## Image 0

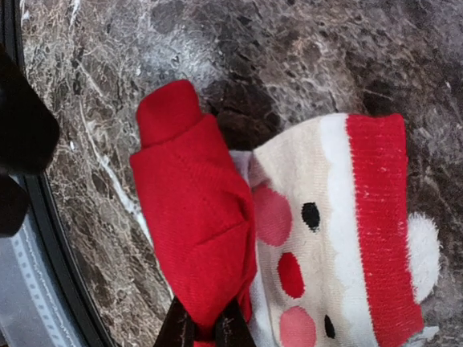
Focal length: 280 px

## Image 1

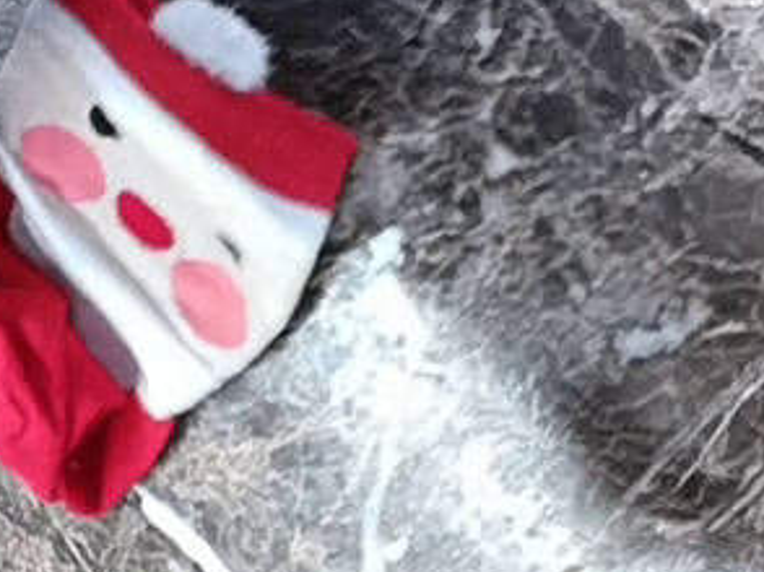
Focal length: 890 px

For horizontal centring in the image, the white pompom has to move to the right.
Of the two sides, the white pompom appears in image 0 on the right.
